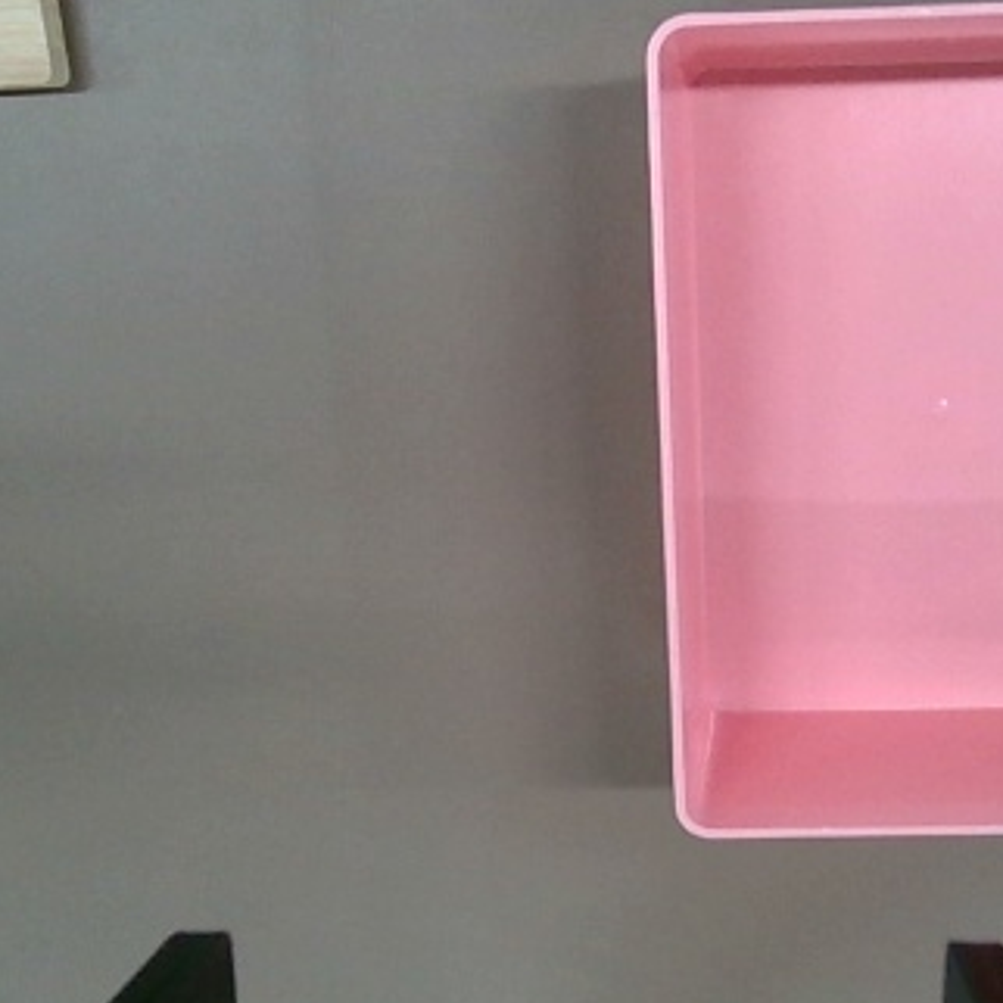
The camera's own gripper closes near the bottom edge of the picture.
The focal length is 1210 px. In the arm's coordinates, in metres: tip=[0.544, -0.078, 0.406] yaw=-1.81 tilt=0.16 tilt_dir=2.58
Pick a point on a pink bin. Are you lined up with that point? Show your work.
Pink bin: pixel (988, 253)
Going straight down, the gripper lands at: (686, 451)
Gap right in the image ≈ 0.132 m
Gap up in the image ≈ 0.074 m
Image right, in the arm's axes = (cos(yaw), sin(yaw)) = (cos(-1.81), sin(-1.81)) = (-0.237, -0.972)
Image up, in the arm's axes = (-sin(yaw), cos(yaw)) = (0.972, -0.237)
Move = gap right × image right + gap up × image up = 0.132 × (-0.237, -0.972) + 0.074 × (0.972, -0.237) = (0.041, -0.146) m
Goal = tip + move = (0.544, -0.078) + (0.041, -0.146) = (0.585, -0.224) m
Length of the move = √(0.041² + (-0.146)²) = 0.152 m
Lined up (within 0.02 m)? 0.152 ≥ 0.02, so no
